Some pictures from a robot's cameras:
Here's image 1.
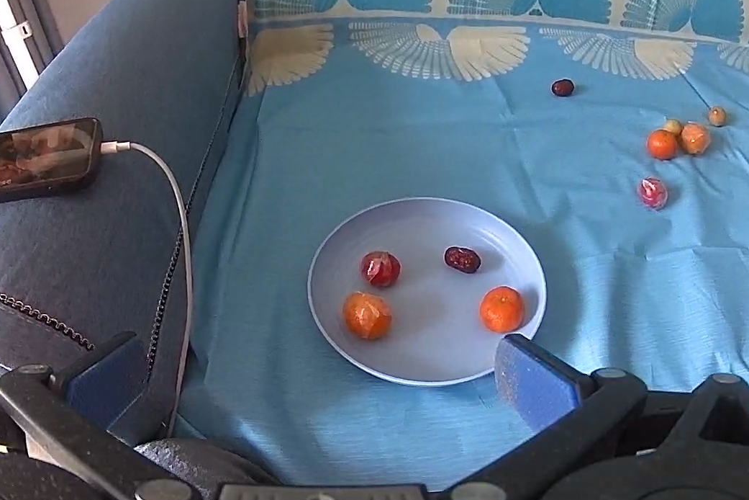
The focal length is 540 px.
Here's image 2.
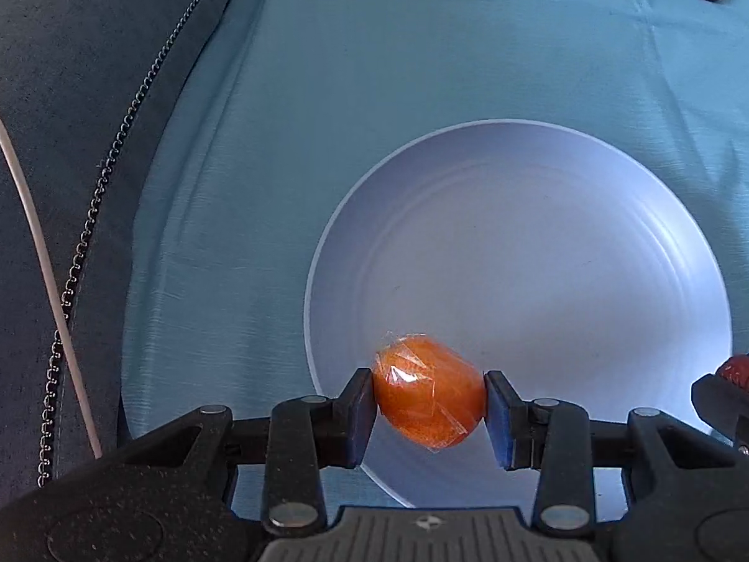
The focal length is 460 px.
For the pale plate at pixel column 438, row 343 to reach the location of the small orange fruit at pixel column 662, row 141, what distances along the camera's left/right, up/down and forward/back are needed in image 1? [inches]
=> 12.0 inches right, 7.2 inches up and 5.0 inches forward
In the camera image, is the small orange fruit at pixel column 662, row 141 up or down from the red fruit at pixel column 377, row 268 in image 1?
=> Up
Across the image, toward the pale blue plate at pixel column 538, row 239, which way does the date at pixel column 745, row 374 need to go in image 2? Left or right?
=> Left
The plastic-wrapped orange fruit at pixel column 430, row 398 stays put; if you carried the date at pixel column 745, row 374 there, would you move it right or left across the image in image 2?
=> Left
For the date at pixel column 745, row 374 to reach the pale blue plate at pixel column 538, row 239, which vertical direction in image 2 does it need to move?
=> Up
